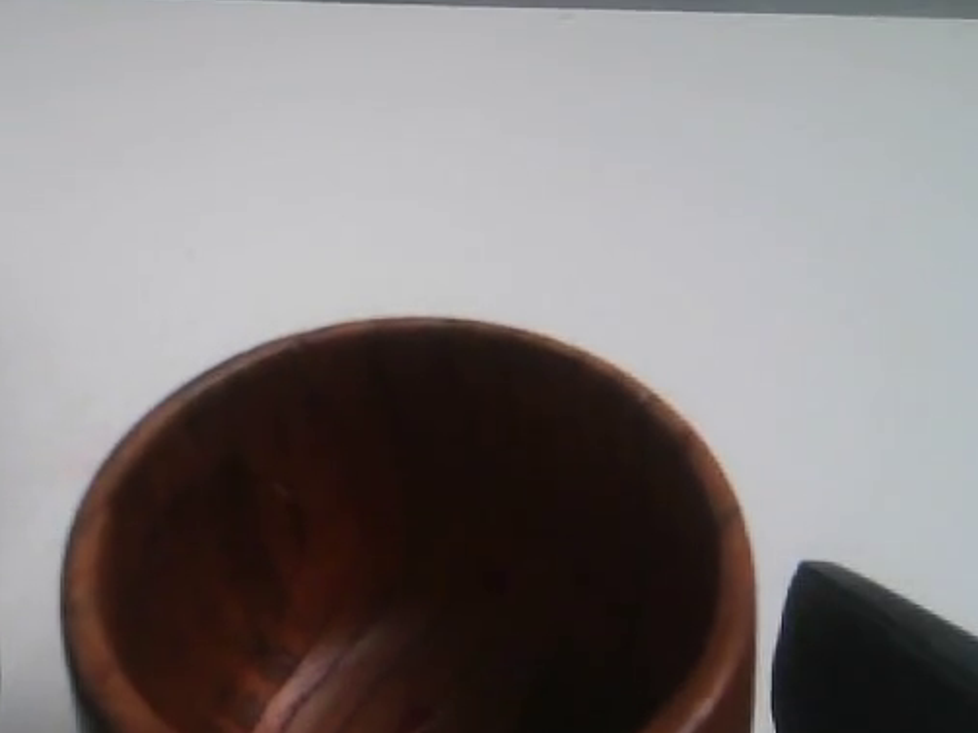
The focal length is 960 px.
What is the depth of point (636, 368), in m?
0.237
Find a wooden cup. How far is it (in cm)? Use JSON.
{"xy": [413, 595], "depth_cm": 14.1}
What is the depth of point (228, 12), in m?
0.441
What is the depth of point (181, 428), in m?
0.110
